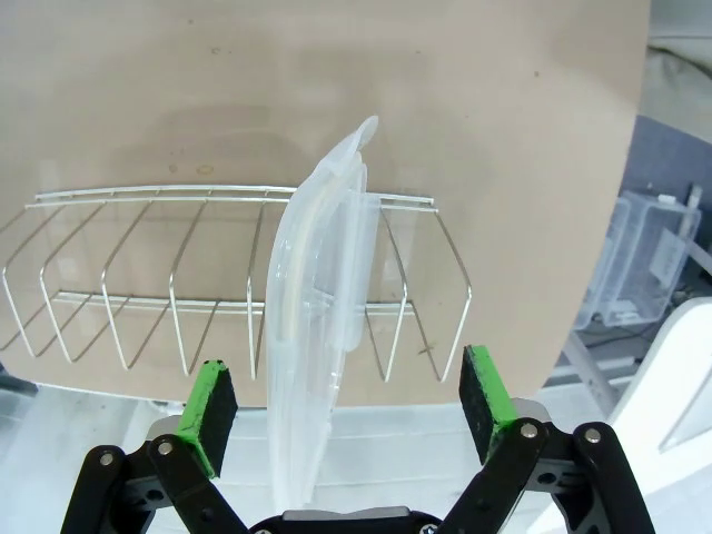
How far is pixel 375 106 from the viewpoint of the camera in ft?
0.787

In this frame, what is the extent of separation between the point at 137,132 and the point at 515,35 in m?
0.259

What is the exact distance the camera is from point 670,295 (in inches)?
57.92

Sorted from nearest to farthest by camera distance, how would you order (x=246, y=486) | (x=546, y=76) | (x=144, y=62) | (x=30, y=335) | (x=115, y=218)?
(x=144, y=62), (x=546, y=76), (x=115, y=218), (x=30, y=335), (x=246, y=486)

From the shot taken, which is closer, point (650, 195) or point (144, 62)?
point (144, 62)

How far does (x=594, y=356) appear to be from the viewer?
162.2 cm

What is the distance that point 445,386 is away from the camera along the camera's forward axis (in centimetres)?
36.5

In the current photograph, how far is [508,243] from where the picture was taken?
0.295 metres

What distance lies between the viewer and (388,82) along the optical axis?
0.764 feet

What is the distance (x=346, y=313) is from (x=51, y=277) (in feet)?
0.838

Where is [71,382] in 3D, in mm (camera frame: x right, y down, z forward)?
(-298, 112, 332)

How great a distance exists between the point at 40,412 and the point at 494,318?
1.820 meters

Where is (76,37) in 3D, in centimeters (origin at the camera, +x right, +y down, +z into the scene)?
(-19.2, -16.0, 18.9)

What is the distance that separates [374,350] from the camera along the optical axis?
1.098 feet

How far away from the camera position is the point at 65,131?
0.220 m

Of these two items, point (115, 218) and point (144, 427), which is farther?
point (144, 427)

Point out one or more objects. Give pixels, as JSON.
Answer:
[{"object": "lid", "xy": [323, 334]}]

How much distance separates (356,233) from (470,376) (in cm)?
16.7
